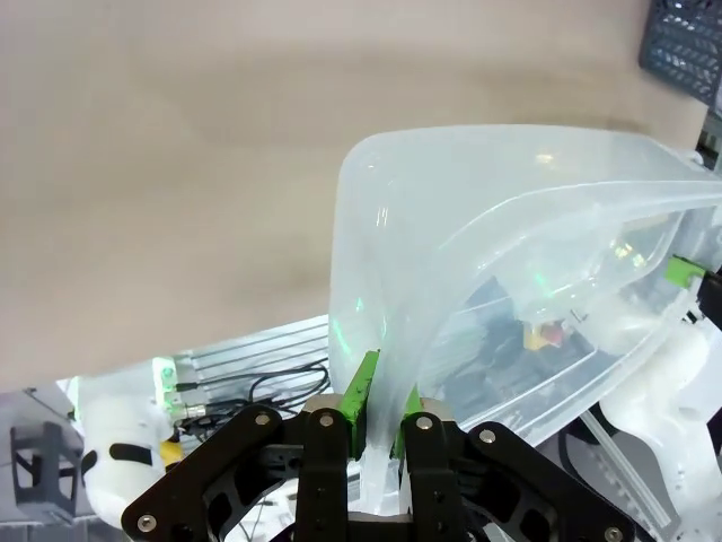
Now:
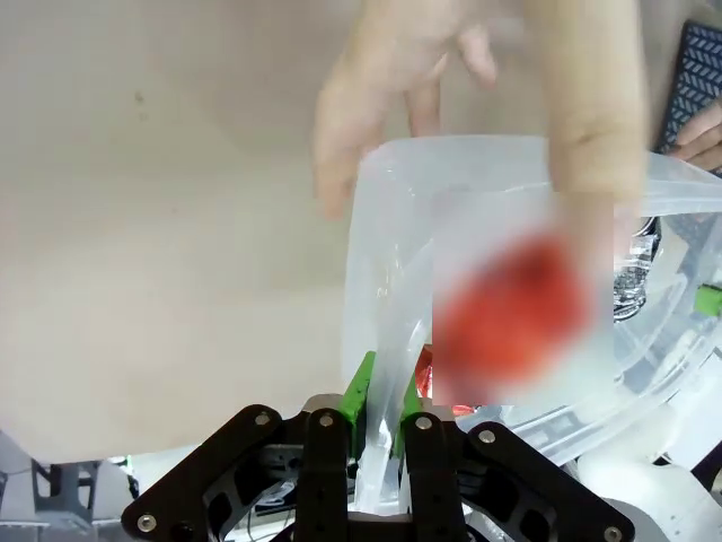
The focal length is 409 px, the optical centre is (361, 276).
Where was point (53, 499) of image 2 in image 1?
[34, 490]
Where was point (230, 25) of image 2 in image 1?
out of view
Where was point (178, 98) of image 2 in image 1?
out of view
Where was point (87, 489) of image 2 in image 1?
[69, 480]
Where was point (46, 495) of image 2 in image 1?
[27, 486]
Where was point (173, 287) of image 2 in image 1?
[97, 107]
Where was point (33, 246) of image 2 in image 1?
out of view
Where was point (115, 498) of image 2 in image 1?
hidden
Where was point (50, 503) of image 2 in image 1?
[30, 494]
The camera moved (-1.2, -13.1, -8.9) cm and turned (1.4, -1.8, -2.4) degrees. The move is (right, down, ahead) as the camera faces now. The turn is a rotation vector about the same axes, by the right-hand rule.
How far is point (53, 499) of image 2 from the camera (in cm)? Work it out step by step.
Same point in image 1: (34, 490)
Lens distortion: too large to triangulate
Depth by eye ~ 137.7 cm
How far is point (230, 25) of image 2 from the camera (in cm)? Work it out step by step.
Same point in image 1: out of view, so can't triangulate
Depth by eye ~ 22.2 cm
